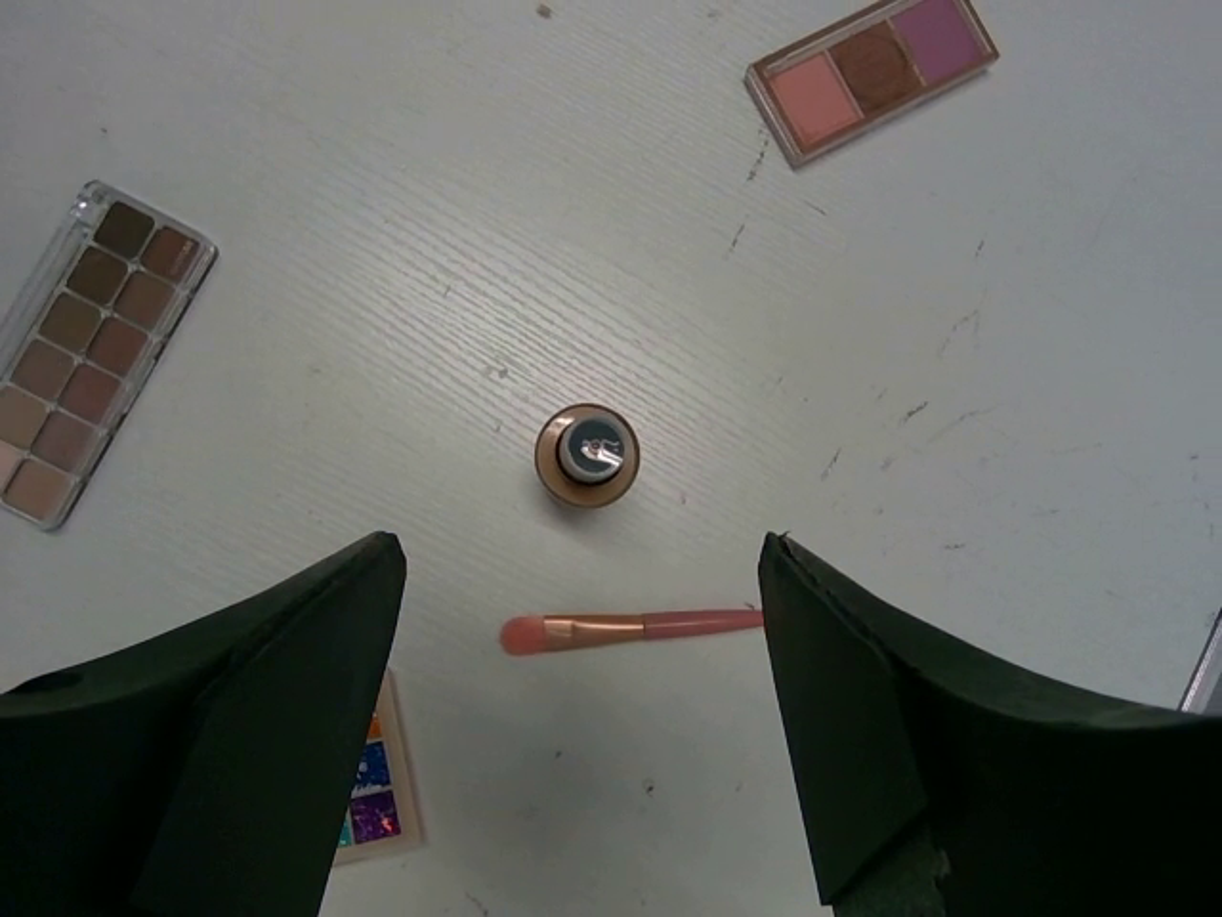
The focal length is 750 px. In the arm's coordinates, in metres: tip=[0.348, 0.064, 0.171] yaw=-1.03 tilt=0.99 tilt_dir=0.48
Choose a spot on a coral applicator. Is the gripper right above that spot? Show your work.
Coral applicator: pixel (631, 625)
Spot straight below the gripper: (563, 547)
Offset right in the picture ≈ 0.028 m
Offset up in the picture ≈ -0.031 m
Picture right, in the arm's axes = (cos(yaw), sin(yaw)) = (cos(-1.03), sin(-1.03)) = (0.515, -0.857)
Picture up, in the arm's axes = (-sin(yaw), cos(yaw)) = (0.857, 0.515)
Move = offset right * picture right + offset up * picture up = 0.028 * (0.515, -0.857) + (-0.031) * (0.857, 0.515) = (-0.012, -0.040) m
Goal = tip + move = (0.348, 0.064) + (-0.012, -0.040) = (0.336, 0.024) m
Length of the move = sqrt((-0.012)^2 + (-0.040)^2) = 0.042 m
Lined up (within 0.02 m)? 0.042 >= 0.02, so no
